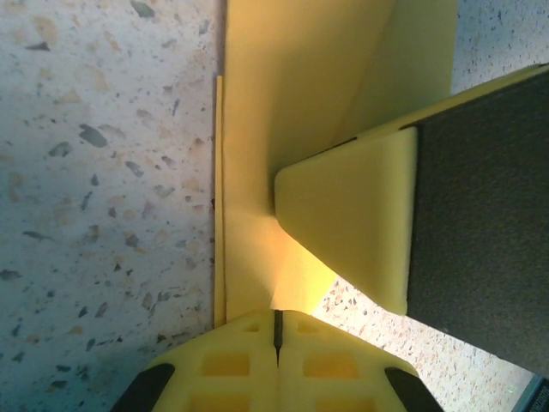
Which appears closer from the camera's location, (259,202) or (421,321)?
(421,321)

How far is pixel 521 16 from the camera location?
0.177 metres

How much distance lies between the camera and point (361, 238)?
0.210 feet

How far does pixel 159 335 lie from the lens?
0.075 m

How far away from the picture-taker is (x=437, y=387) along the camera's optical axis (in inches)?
6.87

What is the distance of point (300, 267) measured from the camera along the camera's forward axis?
3.87 inches

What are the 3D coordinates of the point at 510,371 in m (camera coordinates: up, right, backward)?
(-0.128, 0.183, -0.255)

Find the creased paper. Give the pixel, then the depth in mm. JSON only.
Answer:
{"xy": [292, 94], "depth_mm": 86}

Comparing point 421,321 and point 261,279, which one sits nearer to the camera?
point 421,321

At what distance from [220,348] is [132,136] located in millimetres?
47

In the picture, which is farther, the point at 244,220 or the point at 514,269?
the point at 244,220

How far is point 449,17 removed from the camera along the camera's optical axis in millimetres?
129

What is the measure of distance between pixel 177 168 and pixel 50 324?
38 mm

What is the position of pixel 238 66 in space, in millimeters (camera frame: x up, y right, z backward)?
(32, -8, -77)

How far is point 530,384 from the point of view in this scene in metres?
0.299

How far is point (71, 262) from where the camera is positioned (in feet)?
0.205

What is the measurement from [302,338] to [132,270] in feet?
0.129

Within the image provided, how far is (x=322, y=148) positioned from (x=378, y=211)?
0.133ft
